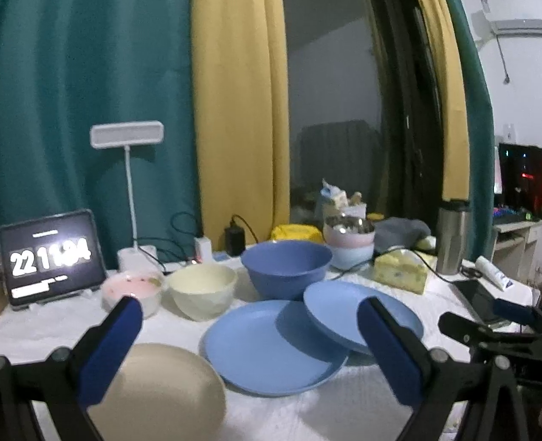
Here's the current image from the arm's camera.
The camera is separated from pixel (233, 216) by 23 inches.
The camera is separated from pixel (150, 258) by 21 inches.
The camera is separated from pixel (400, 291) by 18 inches.
